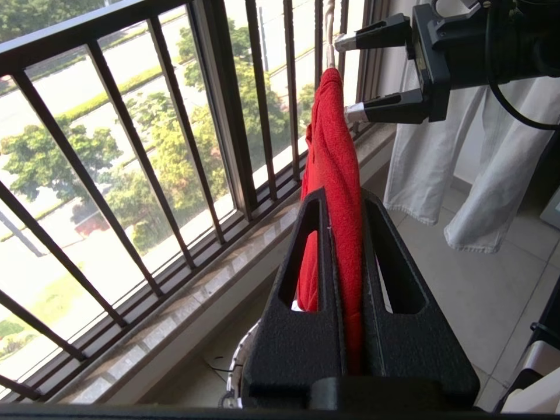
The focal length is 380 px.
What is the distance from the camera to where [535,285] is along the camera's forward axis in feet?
4.559

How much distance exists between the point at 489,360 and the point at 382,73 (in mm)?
1145

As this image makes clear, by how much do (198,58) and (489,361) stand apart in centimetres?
128.8

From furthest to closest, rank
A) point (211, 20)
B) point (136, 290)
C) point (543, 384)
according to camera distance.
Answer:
point (136, 290) → point (211, 20) → point (543, 384)

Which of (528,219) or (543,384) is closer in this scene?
(543,384)

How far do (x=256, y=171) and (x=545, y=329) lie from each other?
955 mm

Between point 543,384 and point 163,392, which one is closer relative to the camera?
point 543,384

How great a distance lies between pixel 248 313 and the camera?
4.593 feet

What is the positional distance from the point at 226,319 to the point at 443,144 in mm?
900

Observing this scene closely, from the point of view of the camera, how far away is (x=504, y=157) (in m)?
0.799

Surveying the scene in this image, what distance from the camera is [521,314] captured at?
4.330 ft

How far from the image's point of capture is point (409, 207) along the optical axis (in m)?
1.138

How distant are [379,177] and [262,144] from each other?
68.1cm

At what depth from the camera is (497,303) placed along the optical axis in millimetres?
1355

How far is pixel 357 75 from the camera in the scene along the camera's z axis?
1.417 meters

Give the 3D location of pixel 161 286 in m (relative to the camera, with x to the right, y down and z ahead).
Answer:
(-0.353, 0.237, 1.200)

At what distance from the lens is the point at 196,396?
1.232m

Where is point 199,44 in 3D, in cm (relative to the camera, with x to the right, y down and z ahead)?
(-17.2, -36.2, 86.0)

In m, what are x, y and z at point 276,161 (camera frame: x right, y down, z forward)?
(-0.003, -0.170, 1.367)

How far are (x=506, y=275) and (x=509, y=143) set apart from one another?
86.2 cm

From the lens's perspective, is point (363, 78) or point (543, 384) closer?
point (543, 384)

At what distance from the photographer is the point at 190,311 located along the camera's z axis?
1.191m

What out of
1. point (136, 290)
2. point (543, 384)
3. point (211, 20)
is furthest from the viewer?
point (136, 290)
